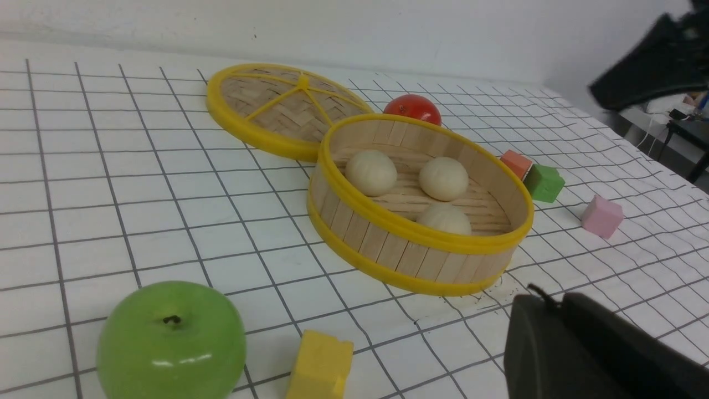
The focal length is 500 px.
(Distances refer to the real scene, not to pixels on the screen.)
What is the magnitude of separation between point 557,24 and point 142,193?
0.893 meters

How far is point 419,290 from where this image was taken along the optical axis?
44.0 cm

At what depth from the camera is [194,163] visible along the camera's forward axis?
19.61 inches

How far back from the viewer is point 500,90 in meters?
1.001

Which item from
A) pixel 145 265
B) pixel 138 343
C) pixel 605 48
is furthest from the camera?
pixel 605 48

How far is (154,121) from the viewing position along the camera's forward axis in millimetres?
538

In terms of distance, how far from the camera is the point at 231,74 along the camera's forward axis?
63.1 cm

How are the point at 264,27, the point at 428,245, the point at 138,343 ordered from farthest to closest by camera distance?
1. the point at 264,27
2. the point at 428,245
3. the point at 138,343

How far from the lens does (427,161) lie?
0.590 meters

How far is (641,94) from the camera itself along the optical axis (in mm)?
393

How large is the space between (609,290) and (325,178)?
326 millimetres

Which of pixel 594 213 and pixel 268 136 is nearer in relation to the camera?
pixel 268 136

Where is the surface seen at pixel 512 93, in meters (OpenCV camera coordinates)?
(0.314, -0.227, 1.013)

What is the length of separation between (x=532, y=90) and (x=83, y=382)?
3.301ft

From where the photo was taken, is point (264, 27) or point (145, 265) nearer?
point (145, 265)

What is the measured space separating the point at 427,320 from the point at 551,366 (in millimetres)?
339

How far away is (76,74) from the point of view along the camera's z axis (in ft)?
1.861

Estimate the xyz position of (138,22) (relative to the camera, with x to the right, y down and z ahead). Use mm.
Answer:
(-284, -238, 655)

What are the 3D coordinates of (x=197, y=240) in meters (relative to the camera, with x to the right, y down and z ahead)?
(-0.132, 0.029, 0.414)

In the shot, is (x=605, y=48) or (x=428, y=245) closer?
(x=428, y=245)

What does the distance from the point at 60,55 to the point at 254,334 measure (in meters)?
0.454

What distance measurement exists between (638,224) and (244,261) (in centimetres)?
55.0

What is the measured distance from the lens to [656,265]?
0.607m
